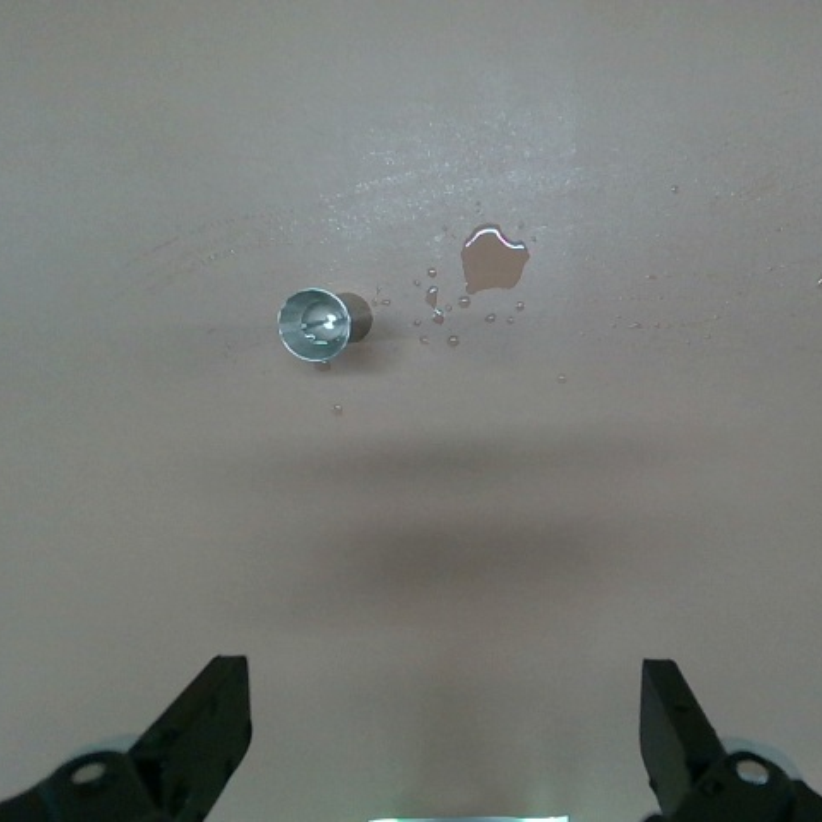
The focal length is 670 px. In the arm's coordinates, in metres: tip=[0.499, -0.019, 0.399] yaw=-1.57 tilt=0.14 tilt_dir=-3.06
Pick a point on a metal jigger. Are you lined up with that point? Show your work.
Metal jigger: pixel (322, 321)
Where the gripper would land: (472, 385)
Offset right in the picture ≈ -0.098 m
Offset up in the picture ≈ 0.064 m
Picture right, in the arm's axes = (cos(yaw), sin(yaw)) = (cos(-1.57), sin(-1.57)) = (0.001, -1.000)
Picture up, in the arm's axes = (-sin(yaw), cos(yaw)) = (1.000, 0.001)
Move = offset right · picture right + offset up · picture up = -0.098 · (0.001, -1.000) + 0.064 · (1.000, 0.001) = (0.064, 0.098) m
Target = tip + move = (0.499, -0.019) + (0.064, 0.098) = (0.563, 0.079) m
Distance to move = √(0.064² + 0.098²) = 0.117 m
Lined up (within 0.02 m)? 0.117 ≥ 0.02, so no
